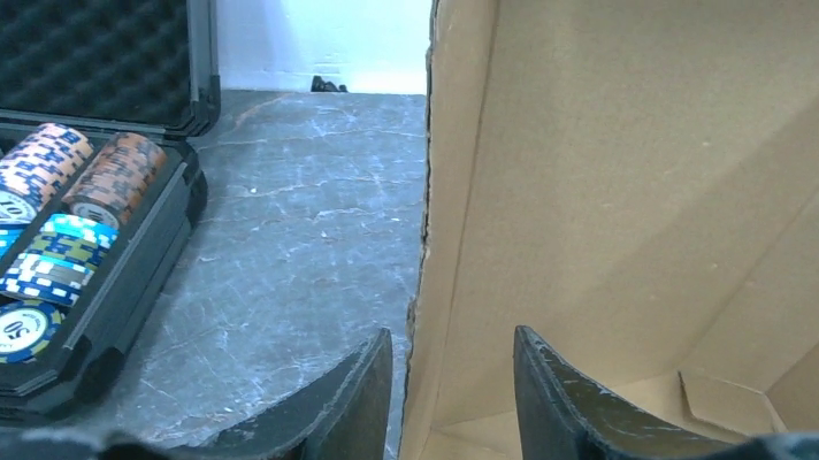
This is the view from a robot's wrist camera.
- Right or left: which way to slide the gripper toward the box at (100, 66)?
(A) left
(B) right
- A
- Does the end effector have to travel left to line up with the cardboard at (682, 175)?
(A) Yes
(B) No
- B
- If the hand keeps moving straight where it points, how far until the fingertips are level with the cardboard at (682, 175)?
(A) 4.4 centimetres
(B) 2.4 centimetres
(C) 8.1 centimetres
- C
- Along the direction of approach, how far does the box at (100, 66) lie ahead of the tips?
(A) 8.3 centimetres
(B) 27.9 centimetres
(C) 15.2 centimetres
- B
